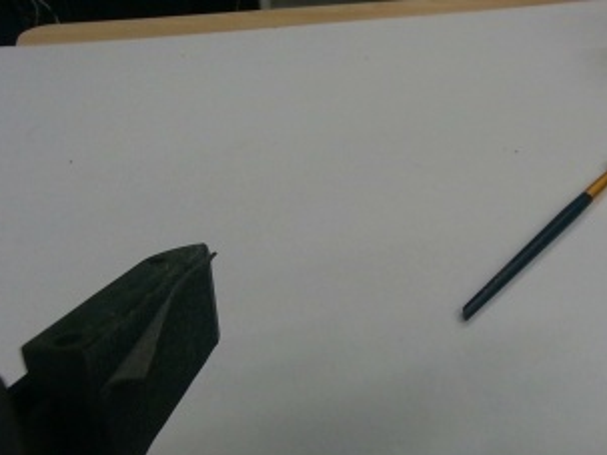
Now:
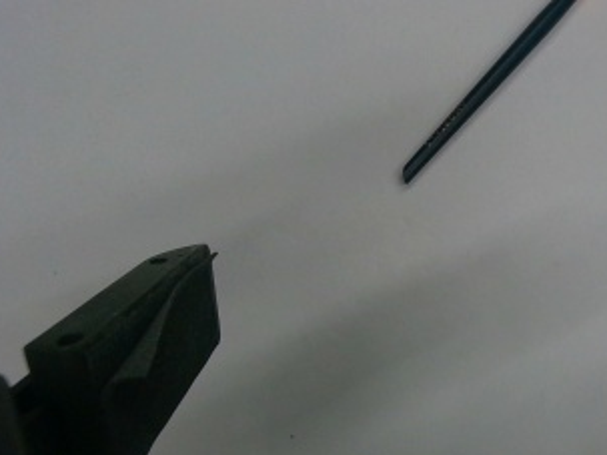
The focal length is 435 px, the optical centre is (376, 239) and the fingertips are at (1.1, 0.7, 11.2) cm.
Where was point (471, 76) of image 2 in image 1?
[515, 245]
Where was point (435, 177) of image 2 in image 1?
[491, 319]
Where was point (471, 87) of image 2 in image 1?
[516, 253]
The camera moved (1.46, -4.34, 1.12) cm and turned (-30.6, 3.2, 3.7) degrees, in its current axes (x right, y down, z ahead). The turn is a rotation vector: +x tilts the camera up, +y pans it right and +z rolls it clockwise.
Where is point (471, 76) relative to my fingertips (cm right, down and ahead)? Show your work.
Same point in image 1: (515, 245)
Lens distortion: small
With the camera's turn undone = (515, 245) rotated by (30.6, -3.2, -3.7) degrees = (499, -18)
Shift in y = -18 − 76 = -94 px
Pixels from centre = -18 − 239 = -257 px
Depth = (focal length × move down − pixels from centre × move ahead) ÷ shift = (435 × (-4.34) − (-257) × 1.12) ÷ (-94) = (-1887.9 − (-287.84)) ÷ (-94) = -1600.06 ÷ (-94) = 17.0 cm
Right of the camera = (x − centre x) × depth ÷ focal length = (471 − 376) × 17.0 ÷ 435 = 3.7 cm
Down from the camera = (y − centre y) × depth ÷ focal length = (76 − 239) × 17.0 ÷ 435 = -6.4 cm
Offset = (right, down, depth) − fingertips = (3.7, -6.4, 17.0) − (1.1, 0.7, 11.2) = (2.6, -7.1, 5.8) cm
Is that point where the fingertips would close? no
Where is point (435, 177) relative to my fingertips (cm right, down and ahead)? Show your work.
Same point in image 1: (491, 319)
Lens distortion: small
With the camera's turn undone = (491, 319) rotated by (30.6, -3.2, -3.7) degrees = (467, 72)
Shift in y = 72 − 177 = -105 px
Pixels from centre = 72 − 239 = -167 px
Depth = (focal length × move down − pixels from centre × move ahead) ÷ shift = (435 × (-4.34) − (-167) × 1.12) ÷ (-105) = (-1887.9 − (-187.04)) ÷ (-105) = -1700.86 ÷ (-105) = 16.2 cm
Right of the camera = (x − centre x) × depth ÷ focal length = (435 − 376) × 16.2 ÷ 435 = 2.2 cm
Down from the camera = (y − centre y) × depth ÷ focal length = (177 − 239) × 16.2 ÷ 435 = -2.3 cm
Offset = (right, down, depth) − fingertips = (2.2, -2.3, 16.2) − (1.1, 0.7, 11.2) = (1.1, -3.0, 5.0) cm
Is that point where the fingertips would close? no
